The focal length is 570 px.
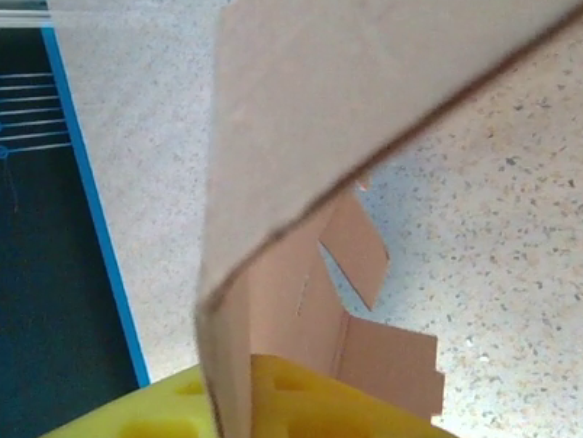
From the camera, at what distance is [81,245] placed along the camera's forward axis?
74.4 centimetres

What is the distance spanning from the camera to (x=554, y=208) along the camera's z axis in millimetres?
274

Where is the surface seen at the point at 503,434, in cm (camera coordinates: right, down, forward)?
(11.2, 11.3, 32.0)

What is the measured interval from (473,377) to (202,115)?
295 millimetres

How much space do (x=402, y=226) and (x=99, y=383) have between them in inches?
20.50

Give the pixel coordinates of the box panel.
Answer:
(422,13)

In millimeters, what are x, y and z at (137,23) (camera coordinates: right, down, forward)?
(-155, -196, 546)

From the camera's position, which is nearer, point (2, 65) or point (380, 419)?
point (380, 419)

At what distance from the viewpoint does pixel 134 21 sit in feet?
1.804

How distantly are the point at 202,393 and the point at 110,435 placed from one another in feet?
0.049

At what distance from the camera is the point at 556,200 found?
273 millimetres

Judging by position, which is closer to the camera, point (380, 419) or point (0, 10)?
point (380, 419)

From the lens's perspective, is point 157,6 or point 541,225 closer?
point 541,225

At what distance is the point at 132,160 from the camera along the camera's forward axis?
611 millimetres

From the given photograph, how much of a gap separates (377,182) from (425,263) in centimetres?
5.6

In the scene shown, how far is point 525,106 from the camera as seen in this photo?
0.274 metres

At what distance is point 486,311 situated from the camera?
31.3 cm

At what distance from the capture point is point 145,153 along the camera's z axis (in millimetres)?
582
